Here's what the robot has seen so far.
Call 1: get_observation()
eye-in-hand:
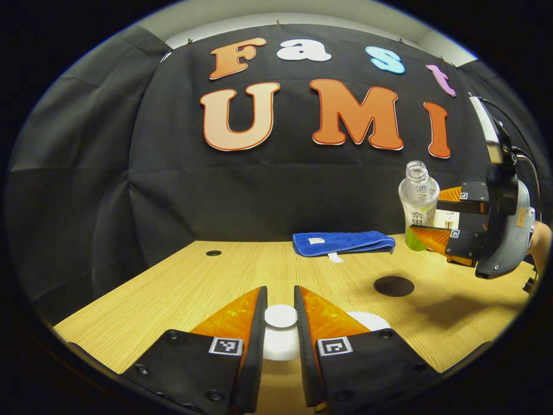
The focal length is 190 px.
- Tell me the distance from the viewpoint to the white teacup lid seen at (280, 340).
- 8.1 cm.
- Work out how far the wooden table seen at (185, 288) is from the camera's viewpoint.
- 36.4 cm.
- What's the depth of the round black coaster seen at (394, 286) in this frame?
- 33.1 cm.
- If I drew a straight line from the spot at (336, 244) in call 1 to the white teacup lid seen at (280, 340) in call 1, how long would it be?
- 58.1 cm.
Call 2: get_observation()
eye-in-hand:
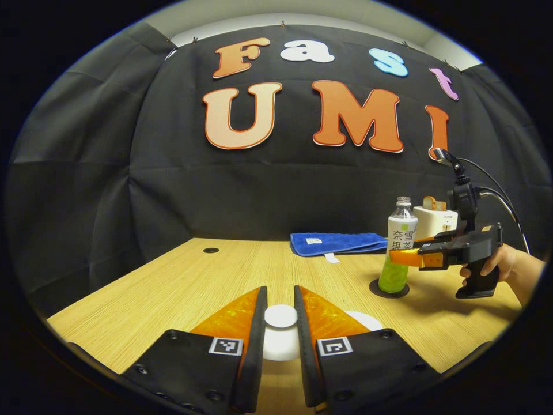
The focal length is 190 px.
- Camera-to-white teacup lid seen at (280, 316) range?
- 10.1 cm.
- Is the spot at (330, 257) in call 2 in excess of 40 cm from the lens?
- Yes.
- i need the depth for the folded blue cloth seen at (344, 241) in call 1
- 62.4 cm.
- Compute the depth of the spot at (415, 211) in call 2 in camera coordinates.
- 59.1 cm.
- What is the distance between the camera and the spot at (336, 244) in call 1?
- 61.9 cm.
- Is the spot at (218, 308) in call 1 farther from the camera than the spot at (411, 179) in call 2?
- No.
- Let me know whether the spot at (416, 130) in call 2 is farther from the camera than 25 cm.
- Yes.
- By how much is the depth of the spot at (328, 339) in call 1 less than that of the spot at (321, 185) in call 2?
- 60.4 cm.
